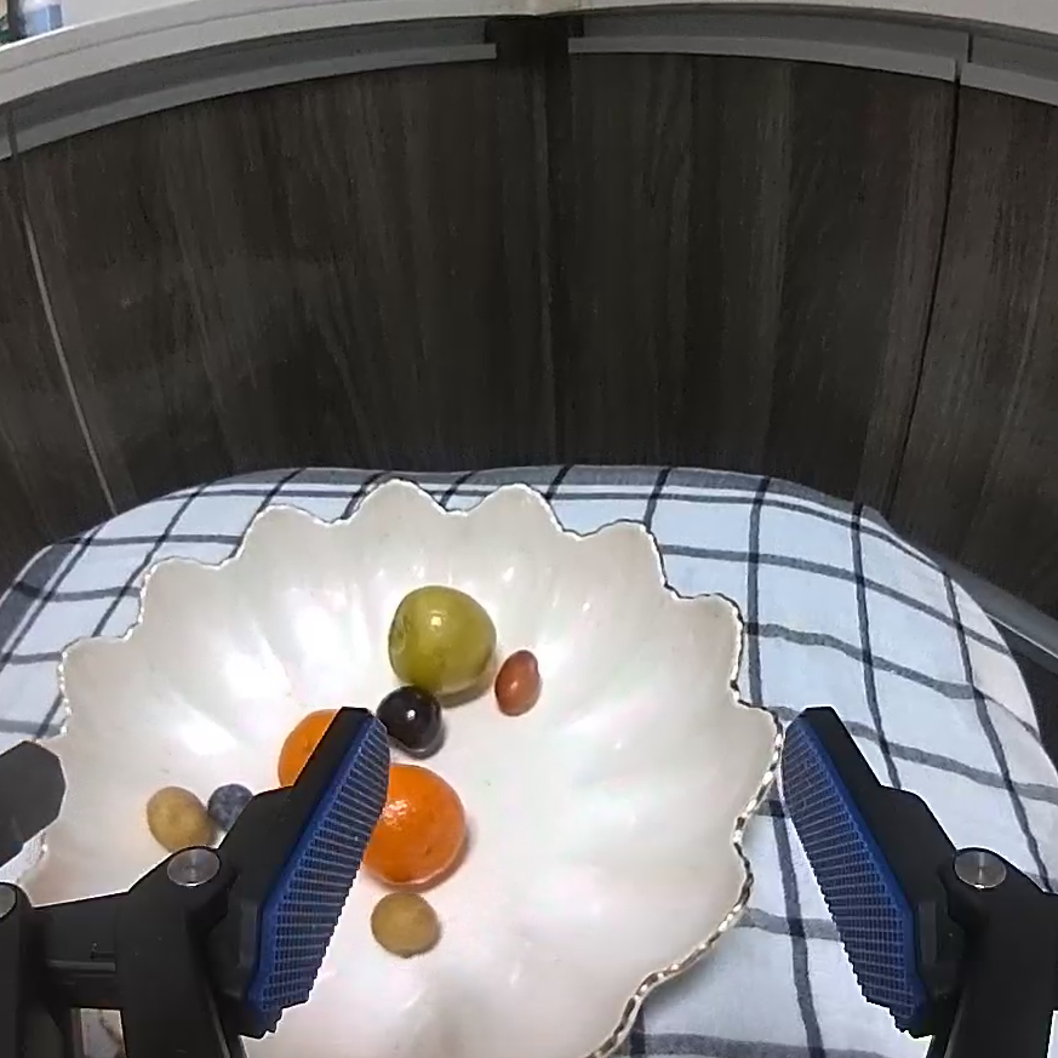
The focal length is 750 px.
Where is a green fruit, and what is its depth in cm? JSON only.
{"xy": [442, 635], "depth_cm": 30.5}
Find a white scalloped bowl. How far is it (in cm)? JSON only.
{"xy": [611, 805], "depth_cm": 27.8}
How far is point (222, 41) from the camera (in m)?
0.391
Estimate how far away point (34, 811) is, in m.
0.114
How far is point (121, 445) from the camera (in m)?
0.496
